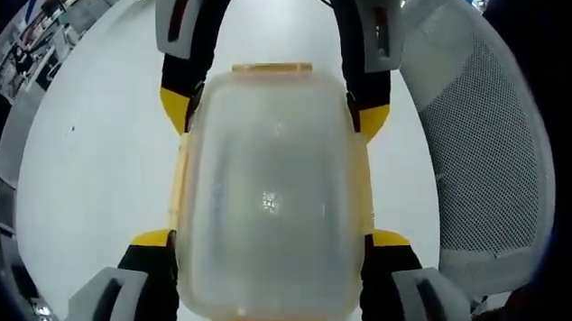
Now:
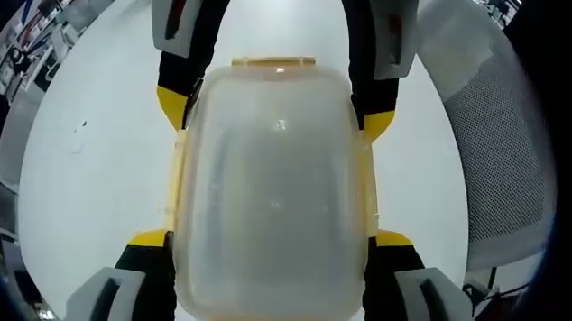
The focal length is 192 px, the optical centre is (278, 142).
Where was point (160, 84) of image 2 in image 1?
on the gripper
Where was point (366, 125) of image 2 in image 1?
moved
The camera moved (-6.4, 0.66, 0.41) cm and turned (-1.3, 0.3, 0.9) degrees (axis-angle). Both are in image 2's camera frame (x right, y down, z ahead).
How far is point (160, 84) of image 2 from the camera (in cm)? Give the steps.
Match in image 1: it moves with the camera, so can't triangulate
Estimated depth ≈ 9.2 cm
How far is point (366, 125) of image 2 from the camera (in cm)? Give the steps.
Match in image 1: it moved, so can't triangulate
Estimated depth ≈ 11.4 cm
